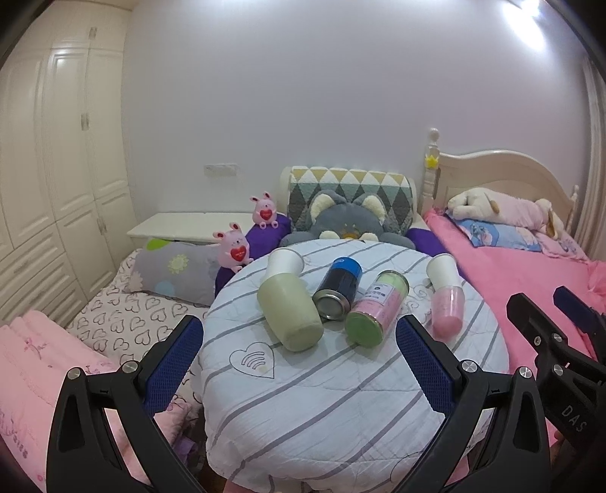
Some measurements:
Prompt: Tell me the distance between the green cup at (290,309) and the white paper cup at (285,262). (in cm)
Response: 12.4

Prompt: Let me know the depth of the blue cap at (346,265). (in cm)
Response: 41.3

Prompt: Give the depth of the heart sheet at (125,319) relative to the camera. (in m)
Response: 0.865

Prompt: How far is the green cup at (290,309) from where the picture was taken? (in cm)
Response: 31.3

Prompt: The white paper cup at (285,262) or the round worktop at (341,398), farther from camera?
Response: white paper cup

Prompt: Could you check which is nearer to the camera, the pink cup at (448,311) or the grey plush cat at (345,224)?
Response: pink cup

